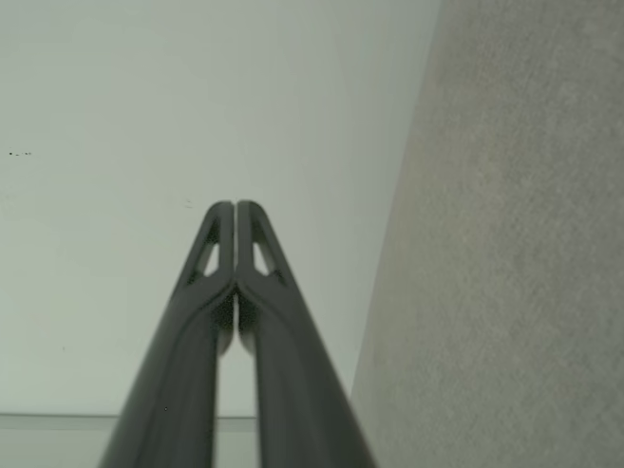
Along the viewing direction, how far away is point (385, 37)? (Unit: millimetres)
It's roughly 570 mm from the lens.

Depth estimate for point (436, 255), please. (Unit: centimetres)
Depth: 33.0 cm.

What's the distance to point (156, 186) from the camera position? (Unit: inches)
Estimated at 25.8 in.

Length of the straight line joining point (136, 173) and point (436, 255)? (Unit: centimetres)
Around 46.5 cm.

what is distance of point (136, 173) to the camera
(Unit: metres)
I'd estimate 0.637 m.

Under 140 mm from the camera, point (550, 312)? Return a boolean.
False

